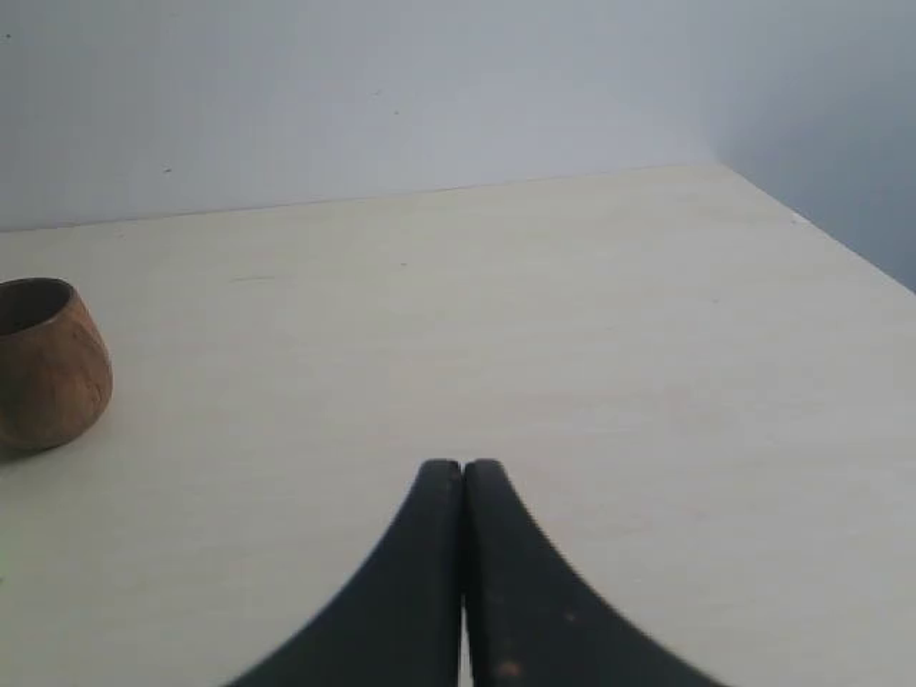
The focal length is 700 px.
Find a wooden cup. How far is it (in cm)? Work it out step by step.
Position in the image: (49, 365)
Edges: (56, 278), (56, 447)
Apparent size = 447 − 278 = 169 px
Physical size ≈ 9.2 cm
Depth = focal length × physical size / apparent size = 700 × 9.2 / 169 = 38.1 cm
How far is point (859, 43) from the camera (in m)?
0.665
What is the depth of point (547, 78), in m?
0.642
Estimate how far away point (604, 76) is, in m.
0.650
